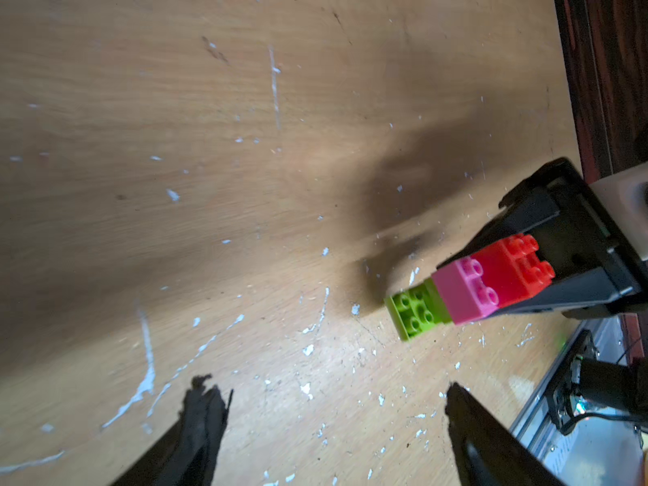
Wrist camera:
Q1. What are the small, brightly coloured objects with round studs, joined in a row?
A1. toy building bricks

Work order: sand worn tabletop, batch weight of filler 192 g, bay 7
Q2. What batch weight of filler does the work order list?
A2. 192 g

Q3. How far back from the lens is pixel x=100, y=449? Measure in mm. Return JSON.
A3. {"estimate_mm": 138}

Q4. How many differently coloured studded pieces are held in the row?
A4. There are three studded pieces.

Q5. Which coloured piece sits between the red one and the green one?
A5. the pink one

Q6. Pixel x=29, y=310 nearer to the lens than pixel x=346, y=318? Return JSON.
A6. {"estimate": true}

